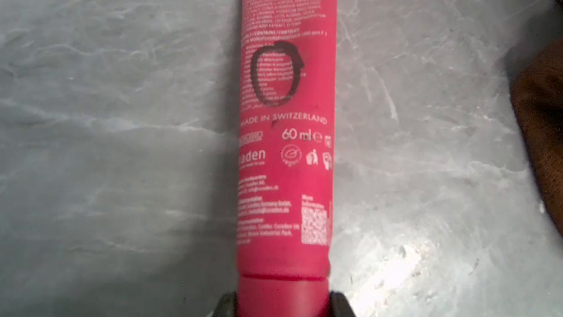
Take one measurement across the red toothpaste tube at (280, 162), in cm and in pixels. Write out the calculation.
True size ≈ 3.0 cm
Edges: (239, 162), (333, 164)
Size in pixels = sqrt((333 - 239)^2 + (164 - 162)^2) = 94 px
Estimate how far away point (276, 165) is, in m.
0.094
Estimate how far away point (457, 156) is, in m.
0.148
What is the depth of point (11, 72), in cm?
11.5
